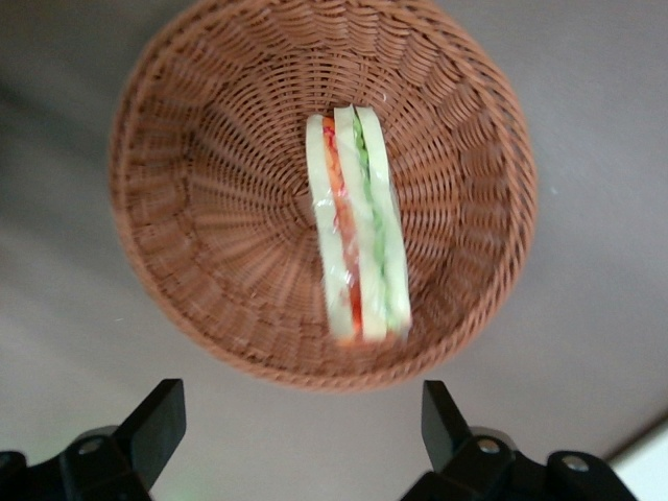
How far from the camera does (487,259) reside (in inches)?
11.10

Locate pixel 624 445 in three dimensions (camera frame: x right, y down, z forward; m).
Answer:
(0.276, 0.181, 0.386)

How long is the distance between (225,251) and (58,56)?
7.56 inches

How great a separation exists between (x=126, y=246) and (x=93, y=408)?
0.267m

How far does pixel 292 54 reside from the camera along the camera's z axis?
279mm

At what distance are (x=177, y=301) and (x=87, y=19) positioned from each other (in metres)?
0.218

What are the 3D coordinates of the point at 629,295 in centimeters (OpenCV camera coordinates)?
(23.8, 3.2, 32.6)

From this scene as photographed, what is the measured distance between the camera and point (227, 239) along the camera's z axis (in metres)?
0.338

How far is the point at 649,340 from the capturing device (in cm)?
34.0

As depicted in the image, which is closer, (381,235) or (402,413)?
(381,235)

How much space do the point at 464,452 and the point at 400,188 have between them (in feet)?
0.715

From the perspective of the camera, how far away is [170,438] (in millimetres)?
136

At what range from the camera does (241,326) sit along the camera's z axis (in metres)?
0.347

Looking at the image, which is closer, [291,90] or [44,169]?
[291,90]

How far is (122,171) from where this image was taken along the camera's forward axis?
28.1 centimetres

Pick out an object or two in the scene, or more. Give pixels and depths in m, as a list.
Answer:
- basket (177, 146): 0.304 m
- sandwich (356, 229): 0.234 m

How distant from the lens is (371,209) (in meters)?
0.239

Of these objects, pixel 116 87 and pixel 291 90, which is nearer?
pixel 291 90
